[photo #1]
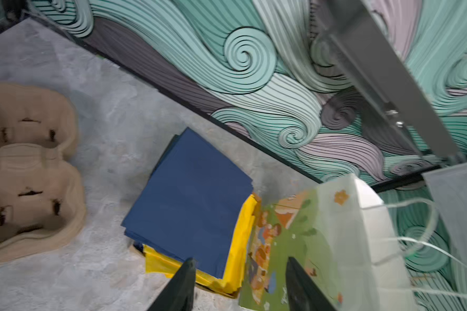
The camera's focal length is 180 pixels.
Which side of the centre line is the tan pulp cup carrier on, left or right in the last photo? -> left
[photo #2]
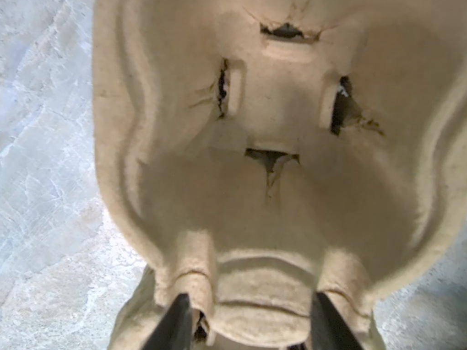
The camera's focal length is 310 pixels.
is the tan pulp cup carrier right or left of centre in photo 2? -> right
